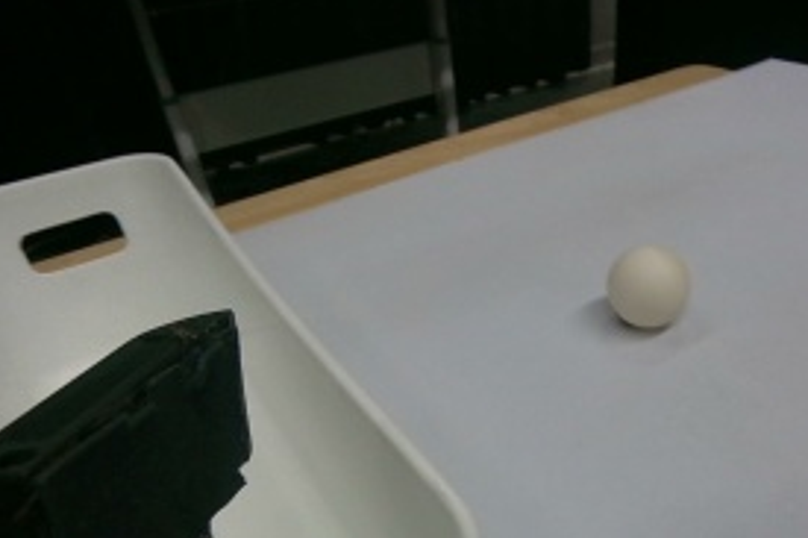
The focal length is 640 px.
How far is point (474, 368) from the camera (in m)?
0.30
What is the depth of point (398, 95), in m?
2.04
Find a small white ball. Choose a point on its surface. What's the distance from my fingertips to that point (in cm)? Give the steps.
Where the fingertips would meet: at (554, 357), depth ≈ 11.4 cm
Small white ball: at (647, 277), depth ≈ 29.7 cm
Forward = object depth − fingertip depth = 29.7 − 11.4 = 18.3 cm
Right of the fingertips ≈ 5.9 cm
Down from the fingertips ≈ -2.5 cm
Total distance = √(forward² + right² + down²) = √(18.3² + 5.9² + (-2.5)²) = 19.4 cm
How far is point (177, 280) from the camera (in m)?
0.31
